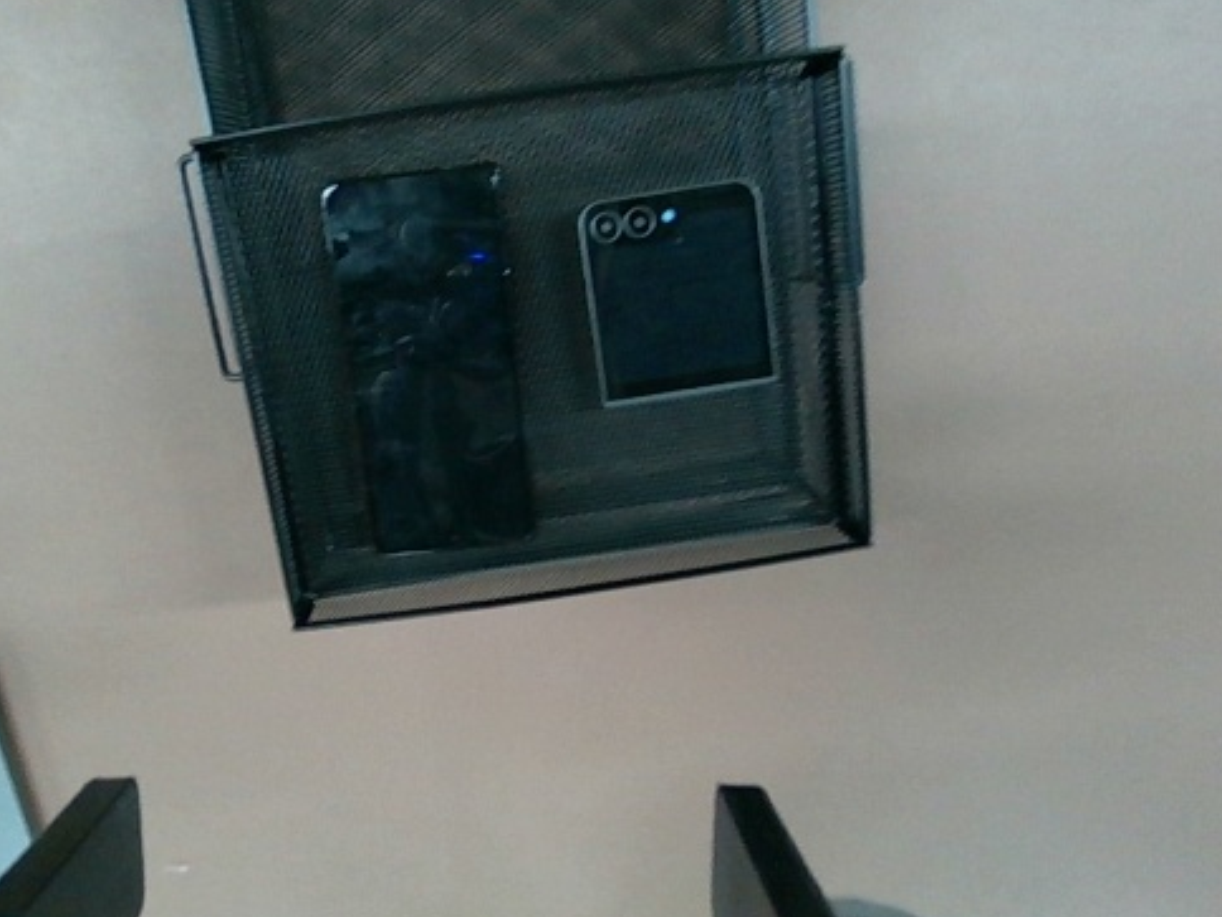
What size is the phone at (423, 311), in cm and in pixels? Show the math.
Real size ≈ 15.3 cm
Edges: (409, 174), (448, 546)
Size in pixels = √((448 - 409)² + (546 - 174)²) = 374 px
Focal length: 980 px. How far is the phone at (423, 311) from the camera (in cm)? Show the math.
Depth = focal length × real size / size in pixels = 980 × 15.3 / 374 = 40.1 cm
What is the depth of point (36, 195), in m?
0.511
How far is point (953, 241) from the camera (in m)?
0.528
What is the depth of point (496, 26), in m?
0.495
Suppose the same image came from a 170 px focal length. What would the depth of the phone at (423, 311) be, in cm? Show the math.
Depth = focal length × real size / size in pixels = 170 × 15.3 / 374 = 7.0 cm
